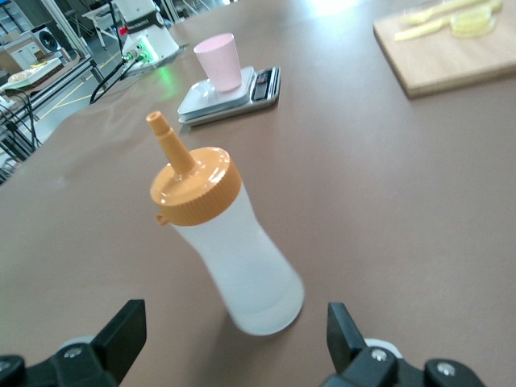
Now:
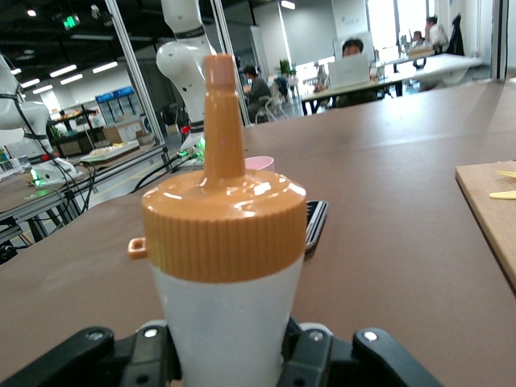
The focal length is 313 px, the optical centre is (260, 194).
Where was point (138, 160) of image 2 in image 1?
[69, 79]
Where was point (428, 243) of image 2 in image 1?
[356, 79]
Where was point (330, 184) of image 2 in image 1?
[277, 56]
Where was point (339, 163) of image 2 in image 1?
[280, 38]
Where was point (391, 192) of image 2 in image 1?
[326, 51]
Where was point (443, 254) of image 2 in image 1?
[365, 82]
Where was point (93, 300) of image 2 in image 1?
[119, 174]
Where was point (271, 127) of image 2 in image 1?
[203, 19]
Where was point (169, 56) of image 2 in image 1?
out of view
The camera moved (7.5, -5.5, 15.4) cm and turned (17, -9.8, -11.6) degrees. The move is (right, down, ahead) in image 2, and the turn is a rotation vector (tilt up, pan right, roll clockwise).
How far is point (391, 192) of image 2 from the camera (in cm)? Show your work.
In image 1: (326, 51)
Lens distortion: small
Without the rotation = (326, 51) rotated by (-17, 9.8, 11.6) degrees = (395, 168)
Disparity in y = 168 − 192 = -24 px
Pixels from centre = 168 − 194 = -26 px
Depth = (focal length × move down − pixels from centre × move ahead) ÷ disparity = (313 × (-5.5) − (-26) × 15.4) ÷ (-24) = (-1721.5 − (-400.4)) ÷ (-24) = -1321.1 ÷ (-24) = 55.0 cm
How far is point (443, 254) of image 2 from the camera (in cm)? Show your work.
In image 1: (365, 82)
Lens distortion: small
Without the rotation = (365, 82) rotated by (-17, 9.8, 11.6) degrees = (434, 203)
Disparity in y = 203 − 254 = -51 px
Pixels from centre = 203 − 194 = 9 px
Depth = (focal length × move down − pixels from centre × move ahead) ÷ disparity = (313 × (-5.5) − 9 × 15.4) ÷ (-51) = (-1721.5 − 138.6) ÷ (-51) = -1860.1 ÷ (-51) = 36.5 cm
